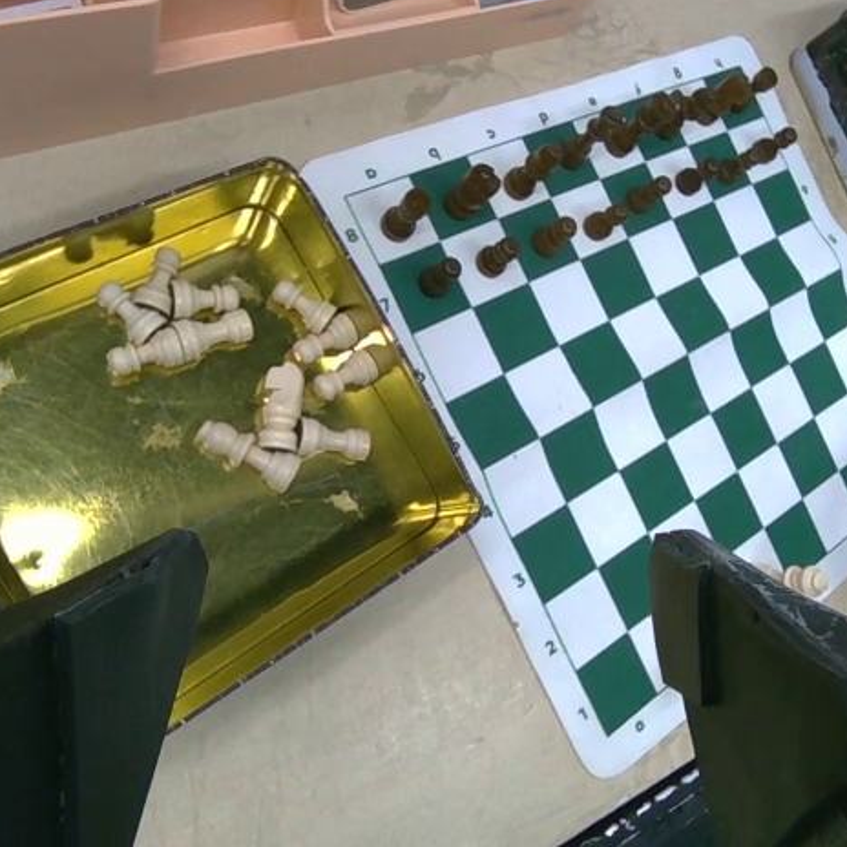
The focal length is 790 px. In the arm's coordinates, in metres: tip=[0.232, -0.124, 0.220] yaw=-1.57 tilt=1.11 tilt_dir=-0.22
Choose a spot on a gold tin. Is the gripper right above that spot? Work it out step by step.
Gold tin: at (53, 464)
Going straight down, the gripper lands at: (260, 576)
Offset right in the picture: about -0.082 m
Offset up in the picture: about 0.041 m
Picture right, in the arm's axes = (cos(yaw), sin(yaw)) = (cos(-1.57), sin(-1.57)) = (0.001, -1.000)
Picture up, in the arm's axes = (-sin(yaw), cos(yaw)) = (1.000, 0.001)
Move = offset right * picture right + offset up * picture up = -0.082 * (0.001, -1.000) + 0.041 * (1.000, 0.001) = (0.041, 0.082) m
New position = tip + move = (0.232, -0.124) + (0.041, 0.082) = (0.273, -0.042) m
Distance to move = sqrt(0.041^2 + 0.082^2) = 0.092 m
Lined up (within 0.02 m)? 0.092 >= 0.02, so no
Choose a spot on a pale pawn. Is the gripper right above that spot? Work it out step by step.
Pale pawn: at (318, 309)
Going straight down, the gripper lands at: (260, 576)
Offset right in the picture: about 0.014 m
Offset up in the picture: about 0.115 m
Picture right, in the arm's axes = (cos(yaw), sin(yaw)) = (cos(-1.57), sin(-1.57)) = (0.001, -1.000)
Picture up, in the arm's axes = (-sin(yaw), cos(yaw)) = (1.000, 0.001)
Move = offset right * picture right + offset up * picture up = 0.014 * (0.001, -1.000) + 0.115 * (1.000, 0.001) = (0.115, -0.014) m
New position = tip + move = (0.232, -0.124) + (0.115, -0.014) = (0.347, -0.138) m
Distance to move = sqrt(0.115^2 + (-0.014)^2) = 0.116 m
Lined up (within 0.02 m)? 0.116 >= 0.02, so no
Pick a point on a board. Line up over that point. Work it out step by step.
Board: at (650, 371)
Going straight down, the gripper lands at: (260, 576)
Offset right in the picture: about 0.202 m
Offset up in the picture: about 0.115 m
Picture right, in the arm's axes = (cos(yaw), sin(yaw)) = (cos(-1.57), sin(-1.57)) = (0.001, -1.000)
Picture up, in the arm's axes = (-sin(yaw), cos(yaw)) = (1.000, 0.001)
Move = offset right * picture right + offset up * picture up = 0.202 * (0.001, -1.000) + 0.115 * (1.000, 0.001) = (0.115, -0.202) m
New position = tip + move = (0.232, -0.124) + (0.115, -0.202) = (0.347, -0.326) m
Distance to move = sqrt(0.115^2 + (-0.202)^2) = 0.232 m
Lined up already (within 0.02 m)? 0.232 >= 0.02, so no
